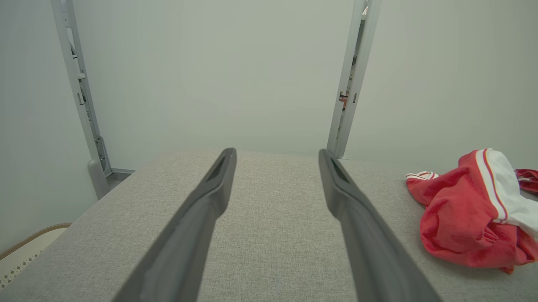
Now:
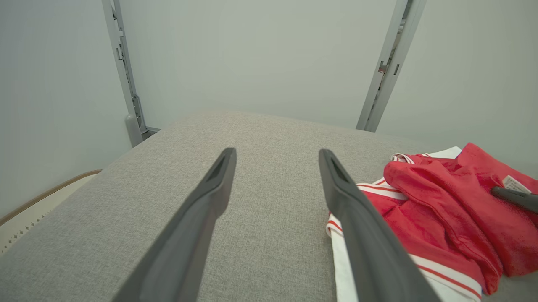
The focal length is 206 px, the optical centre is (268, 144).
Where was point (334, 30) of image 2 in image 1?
[295, 66]
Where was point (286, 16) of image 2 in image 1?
[249, 55]
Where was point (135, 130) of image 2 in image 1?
[99, 175]
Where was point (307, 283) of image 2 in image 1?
out of view
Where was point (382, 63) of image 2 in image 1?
[342, 93]
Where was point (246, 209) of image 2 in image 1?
[220, 263]
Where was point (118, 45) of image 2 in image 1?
[79, 89]
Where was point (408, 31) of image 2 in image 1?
[360, 64]
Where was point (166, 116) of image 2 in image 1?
[133, 155]
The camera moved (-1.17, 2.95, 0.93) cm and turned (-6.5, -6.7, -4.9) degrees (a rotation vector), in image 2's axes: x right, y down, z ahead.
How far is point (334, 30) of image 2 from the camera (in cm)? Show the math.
In image 1: (295, 66)
Lens distortion: small
Corrected for the turn = (295, 66) rotated by (6.5, 6.7, 4.9) degrees = (330, 39)
Disparity in y = 39 - 30 = 9 px, too small to triangulate
Depth ≈ 65.8 cm
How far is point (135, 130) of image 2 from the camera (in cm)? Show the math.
In image 1: (99, 175)
Lens distortion: small
Corrected for the turn = (99, 175) rotated by (6.5, 6.7, 4.9) degrees = (136, 138)
Disparity in y = 138 - 130 = 8 px, too small to triangulate
Depth ≈ 74.0 cm
